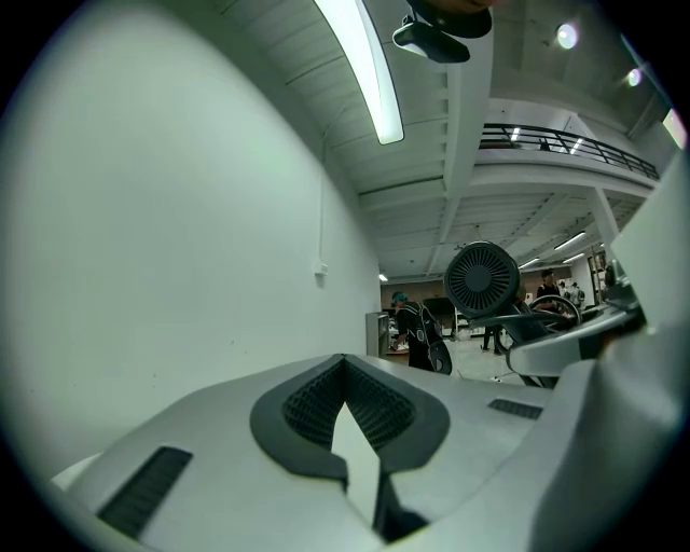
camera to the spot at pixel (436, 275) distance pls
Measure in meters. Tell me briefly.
The depth of the spot at pixel (436, 275) is 5.05 m.
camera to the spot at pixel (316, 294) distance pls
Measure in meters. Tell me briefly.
The depth of the spot at pixel (316, 294) is 0.98 m.
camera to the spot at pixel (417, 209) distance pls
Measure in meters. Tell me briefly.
The depth of the spot at pixel (417, 209) is 2.74 m.
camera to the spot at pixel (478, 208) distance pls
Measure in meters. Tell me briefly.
The depth of the spot at pixel (478, 208) is 2.55 m.
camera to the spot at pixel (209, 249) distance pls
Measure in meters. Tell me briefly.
The depth of the spot at pixel (209, 249) is 0.42 m.
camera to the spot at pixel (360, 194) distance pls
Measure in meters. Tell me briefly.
The depth of the spot at pixel (360, 194) is 2.34 m.
